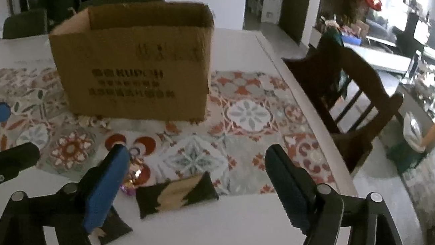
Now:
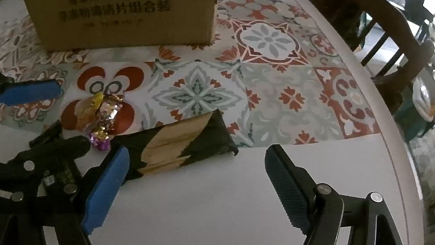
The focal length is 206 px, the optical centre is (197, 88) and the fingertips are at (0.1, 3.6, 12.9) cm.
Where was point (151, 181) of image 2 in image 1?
[162, 216]
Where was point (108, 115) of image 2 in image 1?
[134, 173]
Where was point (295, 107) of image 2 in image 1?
[262, 167]
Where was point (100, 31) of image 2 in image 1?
[121, 106]
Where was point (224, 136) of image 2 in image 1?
[210, 188]
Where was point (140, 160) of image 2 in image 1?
[156, 202]
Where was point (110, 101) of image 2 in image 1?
[135, 163]
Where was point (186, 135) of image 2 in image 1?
[185, 187]
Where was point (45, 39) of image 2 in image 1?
[75, 105]
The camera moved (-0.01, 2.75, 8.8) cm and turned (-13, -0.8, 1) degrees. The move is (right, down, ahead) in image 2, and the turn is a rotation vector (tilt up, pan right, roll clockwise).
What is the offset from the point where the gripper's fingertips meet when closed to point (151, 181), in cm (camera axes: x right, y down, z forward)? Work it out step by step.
In image 1: (162, 216)
Lens distortion: too large to triangulate
Depth ≈ 13.1 cm
Right of the camera ≈ -3.2 cm
Down from the camera ≈ 6.5 cm
From the fingertips = (right, down, depth) − fingertips = (-3.2, 6.5, 13.1) − (0.1, 3.6, 12.9) = (-3.3, 2.9, 0.2) cm
Between the fingers? no
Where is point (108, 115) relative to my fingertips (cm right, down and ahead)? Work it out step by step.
In image 1: (134, 173)
Lens distortion: significant, but it mostly cancels in the depth
With the camera's turn undone = (134, 173) rotated by (13, 0.8, -1) degrees = (142, 123)
Parallax in x = 142 − 108 = 34 px
Pixels from centre = 142 − 197 = -55 px
Depth = (focal length × move right − pixels from centre × move ahead) / parallax = (206 × (-0.01) − (-55) × 8.8) / 34 = (-2.06 − (-484)) / 34 = 481.94 / 34 = 14.2 cm
Right of the camera ≈ -6.6 cm
Down from the camera ≈ 2.0 cm
From the fingertips = (right, down, depth) − fingertips = (-6.6, 2.0, 14.2) − (0.1, 3.6, 12.9) = (-6.7, -1.6, 1.3) cm
Between the fingers? no
